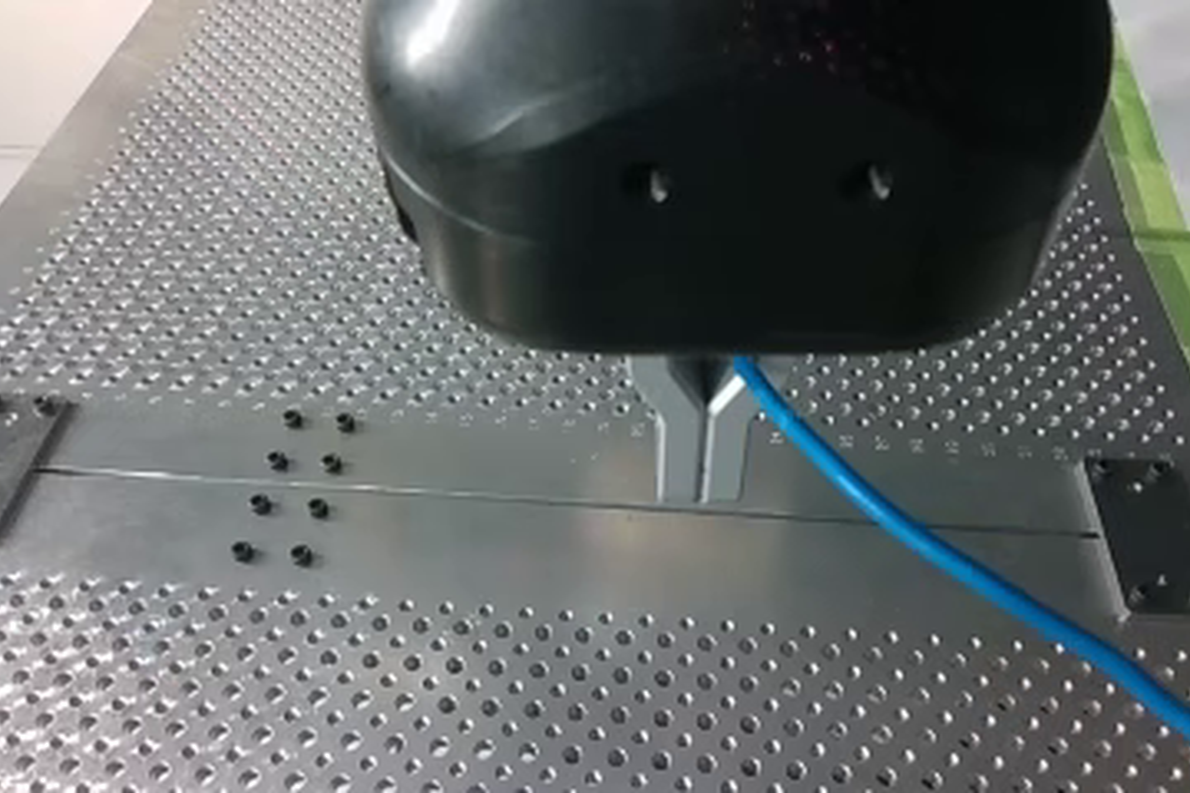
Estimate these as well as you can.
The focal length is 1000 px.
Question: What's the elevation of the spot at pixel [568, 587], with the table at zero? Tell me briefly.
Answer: It's 0 mm up.

